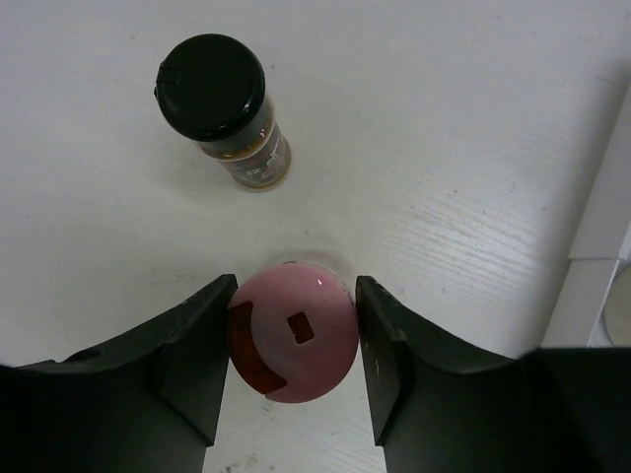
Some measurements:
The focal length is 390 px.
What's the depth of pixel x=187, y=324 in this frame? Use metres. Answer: 0.094
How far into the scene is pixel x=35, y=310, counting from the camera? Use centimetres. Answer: 24.7
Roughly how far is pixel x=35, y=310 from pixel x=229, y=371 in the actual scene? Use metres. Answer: 0.134
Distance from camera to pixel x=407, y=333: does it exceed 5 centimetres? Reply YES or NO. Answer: YES.
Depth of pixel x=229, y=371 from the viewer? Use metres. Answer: 0.236
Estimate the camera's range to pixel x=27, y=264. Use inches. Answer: 9.8
